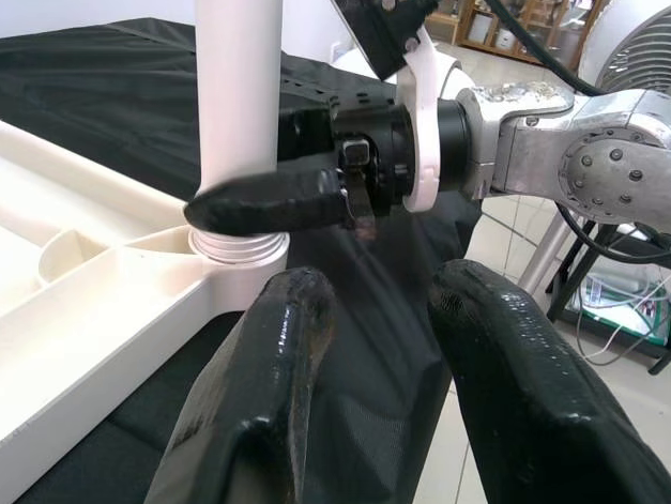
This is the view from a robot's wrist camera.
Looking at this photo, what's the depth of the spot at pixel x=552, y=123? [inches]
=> Looks like 8.0 inches.
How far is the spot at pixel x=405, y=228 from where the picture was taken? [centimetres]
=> Roughly 34.5 centimetres.
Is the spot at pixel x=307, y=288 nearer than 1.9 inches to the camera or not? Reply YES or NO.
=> NO.
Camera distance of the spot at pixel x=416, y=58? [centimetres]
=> 18.6 centimetres from the camera.
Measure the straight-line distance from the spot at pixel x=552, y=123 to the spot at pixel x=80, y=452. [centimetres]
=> I get 25.6 centimetres.
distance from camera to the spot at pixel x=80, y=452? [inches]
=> It's roughly 7.2 inches from the lens.
